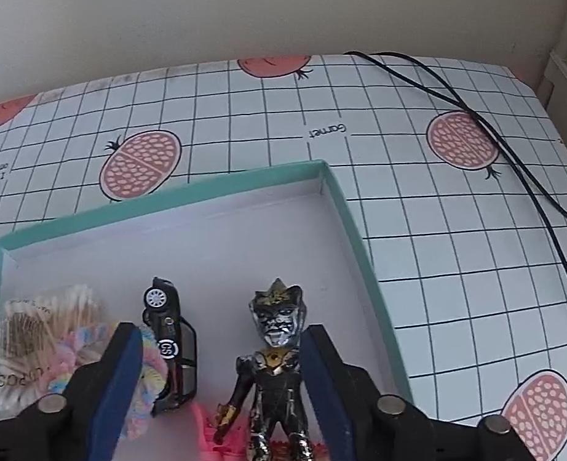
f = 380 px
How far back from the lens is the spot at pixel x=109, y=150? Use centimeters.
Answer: 27.8 centimeters
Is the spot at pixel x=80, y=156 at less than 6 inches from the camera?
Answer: no
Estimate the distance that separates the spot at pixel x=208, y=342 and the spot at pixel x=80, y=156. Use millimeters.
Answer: 193 millimeters
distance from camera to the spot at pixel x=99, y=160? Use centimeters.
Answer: 27.3 centimeters
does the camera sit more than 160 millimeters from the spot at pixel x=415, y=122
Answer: yes
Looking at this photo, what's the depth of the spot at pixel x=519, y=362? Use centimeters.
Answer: 19.1 centimeters
